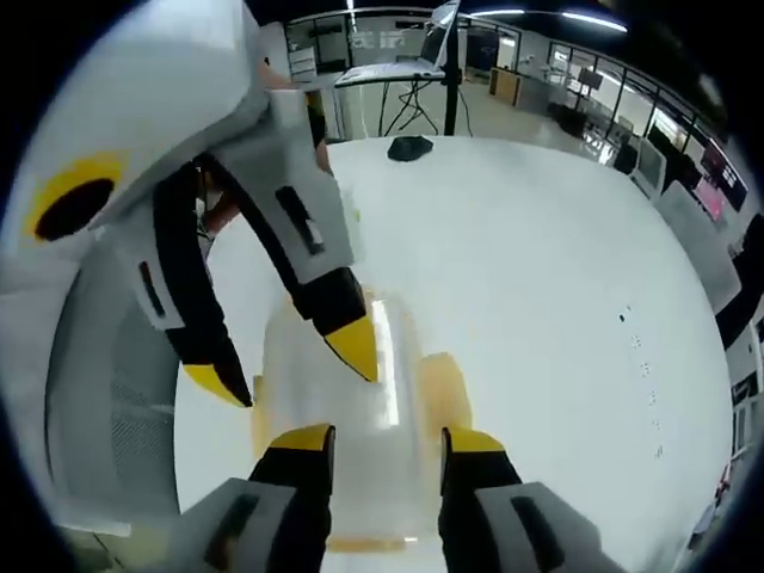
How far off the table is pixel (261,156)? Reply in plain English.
Relative to the table, the height of pixel (261,156) is 19.9 centimetres.
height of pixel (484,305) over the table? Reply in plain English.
Relative to the table, the height of pixel (484,305) is 0.0 centimetres.
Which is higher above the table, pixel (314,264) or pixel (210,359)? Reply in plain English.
Of pixel (314,264) and pixel (210,359), pixel (314,264) is higher.
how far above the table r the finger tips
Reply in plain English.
The fingertips are 8.9 centimetres off the table.
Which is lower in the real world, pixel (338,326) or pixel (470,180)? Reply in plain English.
Of pixel (338,326) and pixel (470,180), pixel (470,180) is lower.
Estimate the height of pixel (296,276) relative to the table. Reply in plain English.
Measured up from the table, pixel (296,276) is at 15.9 centimetres.
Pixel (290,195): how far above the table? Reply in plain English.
Relative to the table, the height of pixel (290,195) is 18.4 centimetres.
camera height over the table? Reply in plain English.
The camera is 22.8 centimetres above the table.
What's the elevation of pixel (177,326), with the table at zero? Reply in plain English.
Measured up from the table, pixel (177,326) is at 15.1 centimetres.
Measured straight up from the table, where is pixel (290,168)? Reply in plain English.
Relative to the table, the height of pixel (290,168) is 19.3 centimetres.
